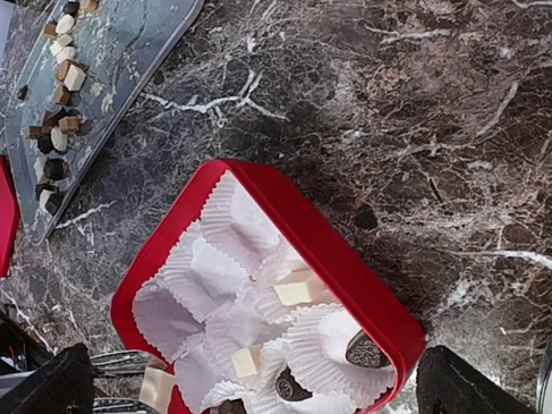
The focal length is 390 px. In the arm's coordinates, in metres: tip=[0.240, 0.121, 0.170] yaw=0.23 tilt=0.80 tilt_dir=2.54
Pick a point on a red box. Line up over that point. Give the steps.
Red box: at (363, 295)
Spot straight below the gripper: (402, 283)
Offset right in the image ~ -0.013 m
Offset up in the image ~ 0.000 m
Image right, in the arm's axes = (cos(yaw), sin(yaw)) = (cos(0.23), sin(0.23)) = (0.974, 0.228)
Image up, in the arm's axes = (-sin(yaw), cos(yaw)) = (-0.228, 0.974)
Move = offset right * image right + offset up * image up = -0.013 * (0.974, 0.228) + 0.000 * (-0.228, 0.974) = (-0.013, -0.003) m
New position = tip + move = (0.240, 0.121) + (-0.013, -0.003) = (0.227, 0.118) m
Length of the move = sqrt((-0.013)**2 + (-0.003)**2) = 0.013 m
Lined up already (within 0.02 m)? 0.013 < 0.02, so yes
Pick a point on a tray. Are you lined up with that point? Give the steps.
Tray: at (124, 40)
Spot straight below the gripper: (402, 283)
Offset right in the image ~ -0.289 m
Offset up in the image ~ 0.244 m
Image right, in the arm's axes = (cos(yaw), sin(yaw)) = (cos(0.23), sin(0.23)) = (0.974, 0.228)
Image up, in the arm's axes = (-sin(yaw), cos(yaw)) = (-0.228, 0.974)
Move = offset right * image right + offset up * image up = -0.289 * (0.974, 0.228) + 0.244 * (-0.228, 0.974) = (-0.337, 0.172) m
New position = tip + move = (0.240, 0.121) + (-0.337, 0.172) = (-0.097, 0.293) m
Length of the move = sqrt((-0.337)**2 + 0.172**2) = 0.378 m
Lined up (within 0.02 m)? 0.378 >= 0.02, so no
